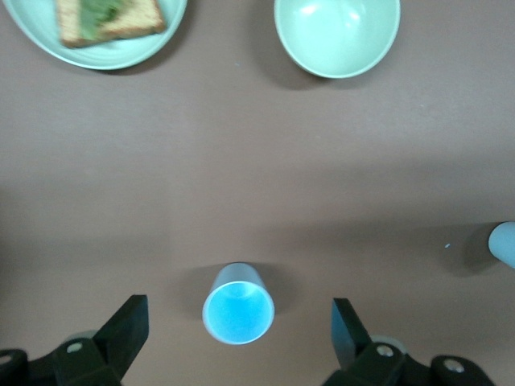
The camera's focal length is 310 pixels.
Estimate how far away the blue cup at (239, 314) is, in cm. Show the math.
True span ~ 8.9 cm
Edges: (218, 274), (253, 340)
Span in pixels = sqrt((253 - 218)**2 + (340 - 274)**2) = 75 px
Distance = focal length * true span / span in pixels = 310 * 8.9 / 75 = 36.8 cm
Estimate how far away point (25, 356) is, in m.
0.106
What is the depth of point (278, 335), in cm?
45.0
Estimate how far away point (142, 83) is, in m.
0.379
